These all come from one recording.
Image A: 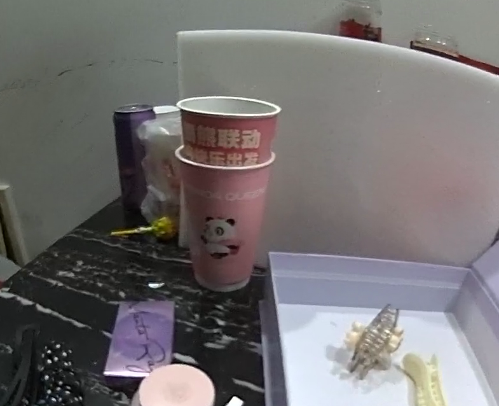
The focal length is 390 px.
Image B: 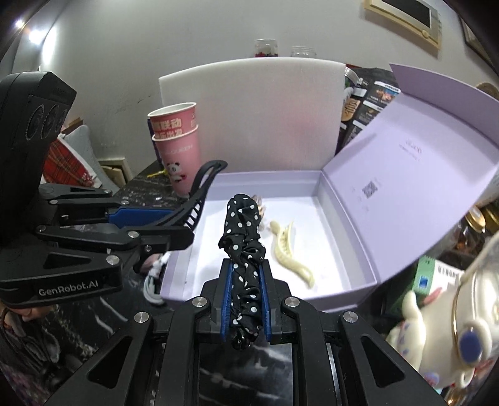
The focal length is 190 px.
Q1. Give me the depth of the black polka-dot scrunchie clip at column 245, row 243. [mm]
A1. 116

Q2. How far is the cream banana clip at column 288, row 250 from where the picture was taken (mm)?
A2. 246

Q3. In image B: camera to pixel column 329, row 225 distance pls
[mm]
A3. 288

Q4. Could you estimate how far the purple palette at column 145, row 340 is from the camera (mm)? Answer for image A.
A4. 288

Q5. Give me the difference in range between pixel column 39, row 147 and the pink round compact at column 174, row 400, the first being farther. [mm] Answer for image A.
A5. 557

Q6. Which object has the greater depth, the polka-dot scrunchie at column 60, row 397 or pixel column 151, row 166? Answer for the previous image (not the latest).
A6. pixel column 151, row 166

